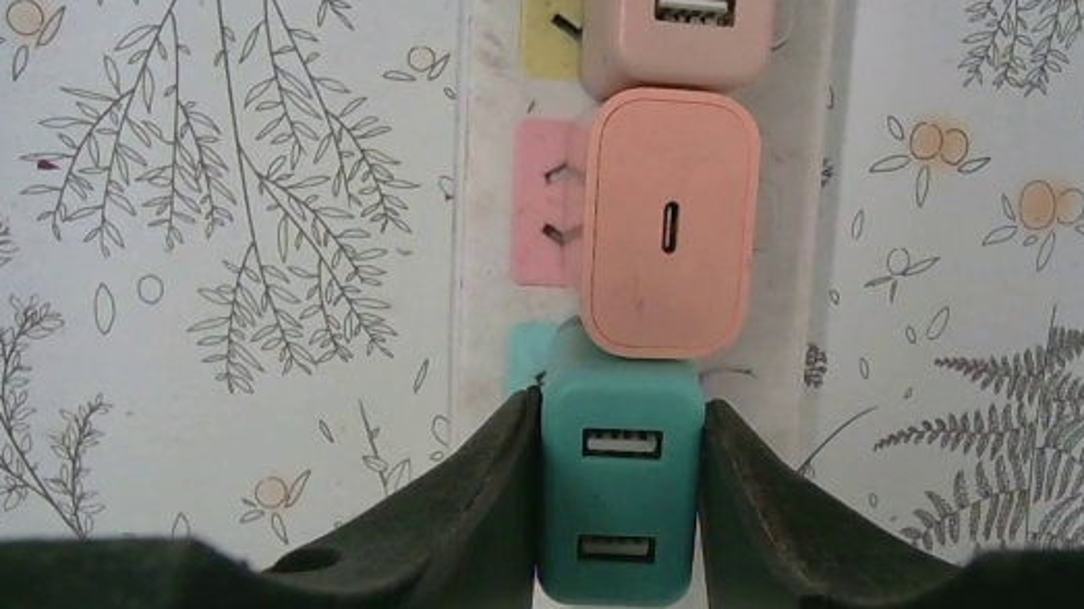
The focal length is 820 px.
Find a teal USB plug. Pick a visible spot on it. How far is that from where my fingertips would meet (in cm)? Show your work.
Where the fingertips would meet: at (620, 414), depth ≈ 14.9 cm
Teal USB plug: at (622, 421), depth ≈ 13.5 cm
Ahead = object depth - fingertip depth = 13.5 - 14.9 = -1.4 cm
Right of the fingertips ≈ 0.1 cm
Down from the fingertips ≈ -0.1 cm
Total distance = √(ahead² + right² + down²) = √((-1.4)² + 0.1² + (-0.1)²) = 1.4 cm
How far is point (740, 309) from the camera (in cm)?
13.6
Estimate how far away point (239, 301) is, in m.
0.19
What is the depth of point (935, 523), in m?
0.23
